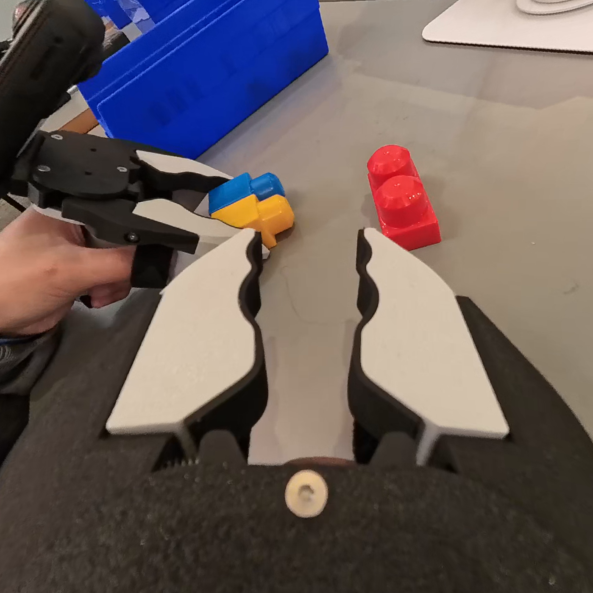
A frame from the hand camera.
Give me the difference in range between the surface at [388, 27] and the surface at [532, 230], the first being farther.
Roughly 203mm
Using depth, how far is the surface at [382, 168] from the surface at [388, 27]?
Roughly 320mm
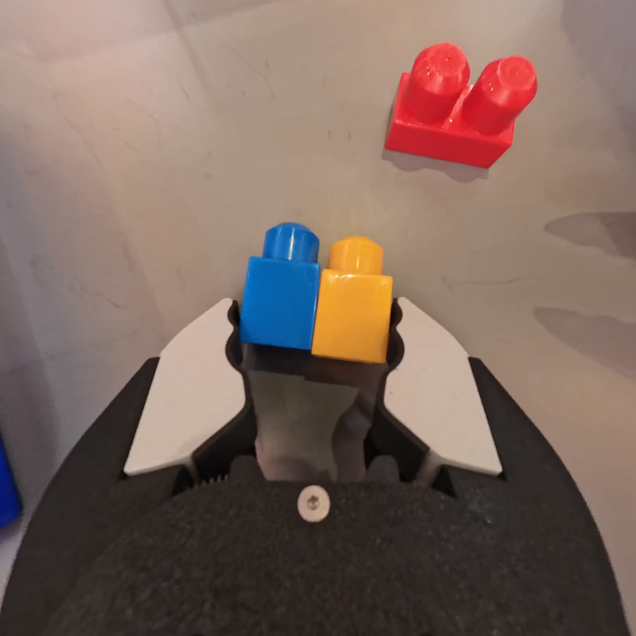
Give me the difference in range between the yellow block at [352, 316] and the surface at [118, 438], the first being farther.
Roughly 49mm
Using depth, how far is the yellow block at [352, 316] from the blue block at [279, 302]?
Roughly 32mm
